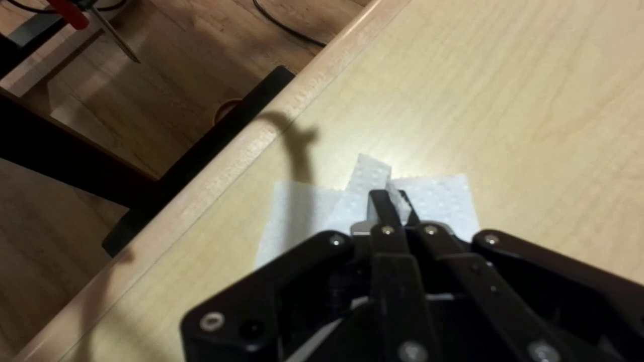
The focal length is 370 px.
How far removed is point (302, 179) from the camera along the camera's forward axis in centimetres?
19.8

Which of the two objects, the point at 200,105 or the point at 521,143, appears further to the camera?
the point at 200,105

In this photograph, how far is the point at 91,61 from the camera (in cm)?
121.6

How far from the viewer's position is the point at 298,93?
0.22 meters

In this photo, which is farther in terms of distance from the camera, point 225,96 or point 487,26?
point 225,96

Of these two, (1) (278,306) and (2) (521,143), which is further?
(2) (521,143)

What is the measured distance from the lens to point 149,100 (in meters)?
1.14

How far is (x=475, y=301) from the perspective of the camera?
0.09m

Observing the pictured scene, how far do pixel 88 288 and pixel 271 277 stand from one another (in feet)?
0.47

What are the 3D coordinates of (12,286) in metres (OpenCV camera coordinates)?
(-0.847, 0.284, 1.002)

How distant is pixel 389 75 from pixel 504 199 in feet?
0.30

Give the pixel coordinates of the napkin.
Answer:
(351,206)

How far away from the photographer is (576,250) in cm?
17.0

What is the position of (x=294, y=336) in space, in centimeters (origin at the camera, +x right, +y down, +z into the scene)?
(-0.8, 4.3, 10.3)

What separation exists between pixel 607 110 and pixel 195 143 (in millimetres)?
1022

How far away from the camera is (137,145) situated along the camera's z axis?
42.83 inches

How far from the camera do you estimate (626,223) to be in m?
0.17

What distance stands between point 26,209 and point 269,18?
92.2 cm
